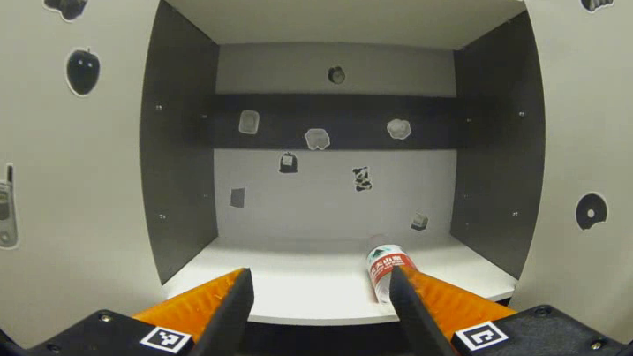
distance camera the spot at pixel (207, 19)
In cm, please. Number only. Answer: 36.9
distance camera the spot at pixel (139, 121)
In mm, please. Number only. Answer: 264
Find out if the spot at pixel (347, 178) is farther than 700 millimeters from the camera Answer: no
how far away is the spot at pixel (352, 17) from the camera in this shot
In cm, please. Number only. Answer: 37.1
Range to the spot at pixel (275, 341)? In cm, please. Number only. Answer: 46.5
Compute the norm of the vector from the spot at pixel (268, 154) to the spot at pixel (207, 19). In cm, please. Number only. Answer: 31.2
